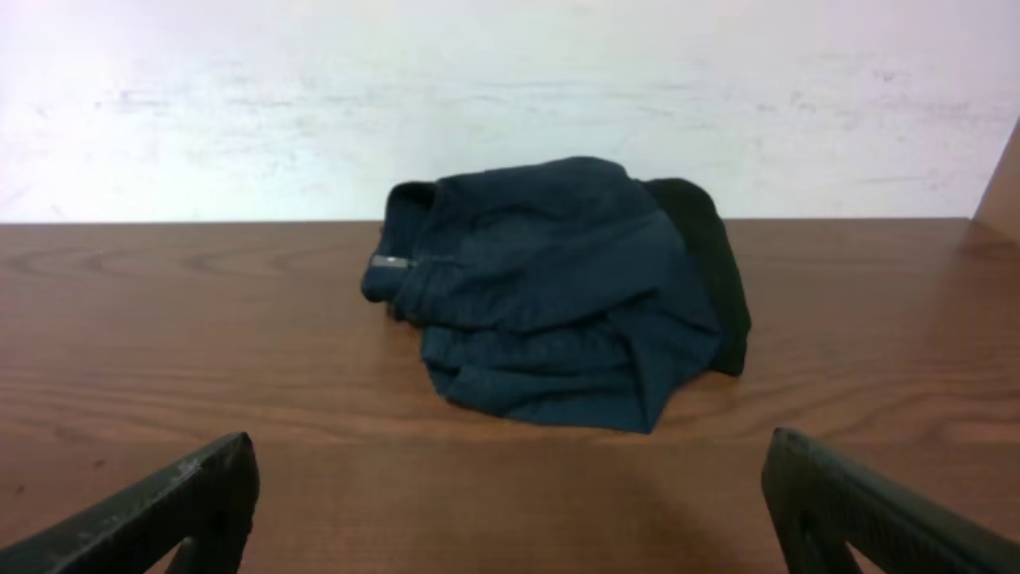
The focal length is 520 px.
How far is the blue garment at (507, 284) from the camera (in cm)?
38.7
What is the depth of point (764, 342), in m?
0.413
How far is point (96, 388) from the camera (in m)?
0.377
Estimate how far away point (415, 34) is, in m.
0.531
